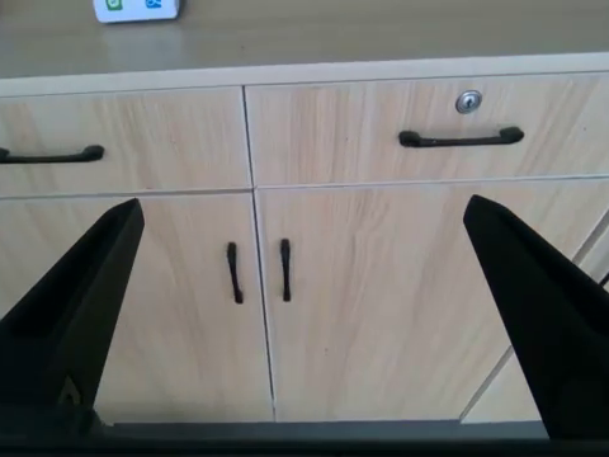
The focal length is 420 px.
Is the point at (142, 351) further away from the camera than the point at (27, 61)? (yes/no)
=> Yes.
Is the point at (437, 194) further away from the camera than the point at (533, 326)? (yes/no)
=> Yes.
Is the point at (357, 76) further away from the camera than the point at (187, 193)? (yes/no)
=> No.
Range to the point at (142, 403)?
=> 104.7 cm.
